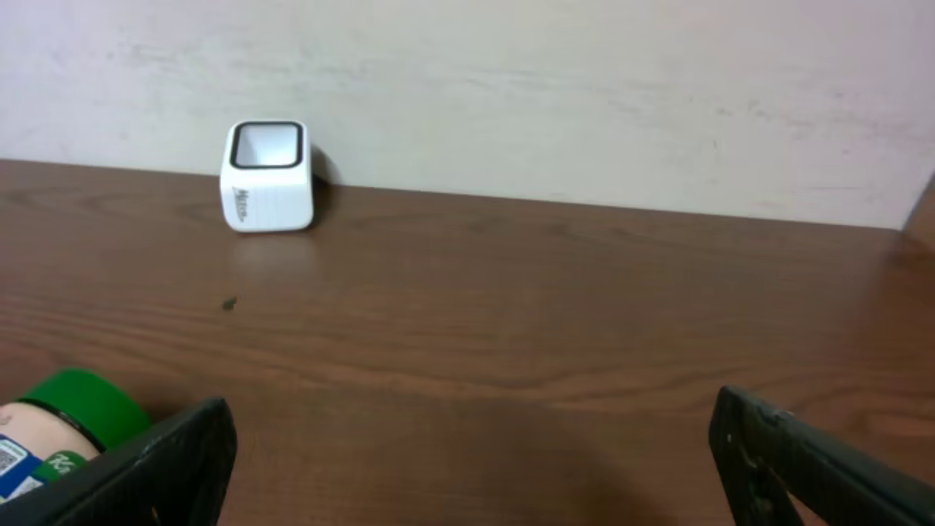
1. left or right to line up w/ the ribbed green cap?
left
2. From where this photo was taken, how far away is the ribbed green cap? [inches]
8.8
